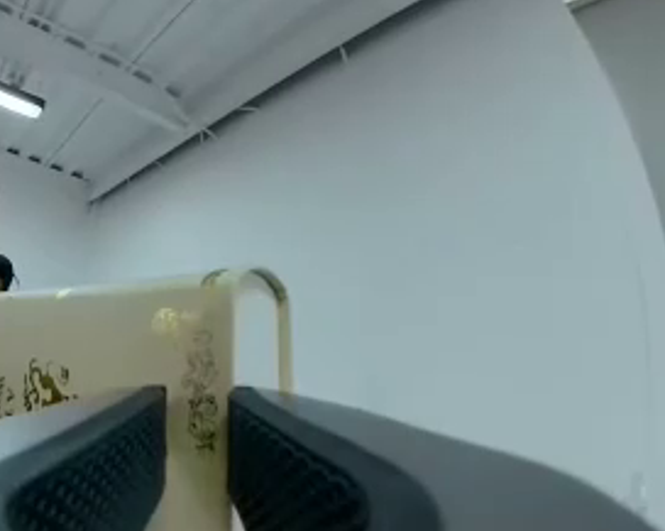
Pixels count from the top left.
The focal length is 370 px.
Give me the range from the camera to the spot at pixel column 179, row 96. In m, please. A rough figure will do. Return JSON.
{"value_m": 2.05}
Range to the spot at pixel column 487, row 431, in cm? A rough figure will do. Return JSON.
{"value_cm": 106}
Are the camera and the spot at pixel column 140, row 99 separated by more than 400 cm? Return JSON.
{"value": false}
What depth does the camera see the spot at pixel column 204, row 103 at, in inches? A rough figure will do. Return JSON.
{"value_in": 79}
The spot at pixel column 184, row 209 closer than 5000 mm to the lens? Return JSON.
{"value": true}
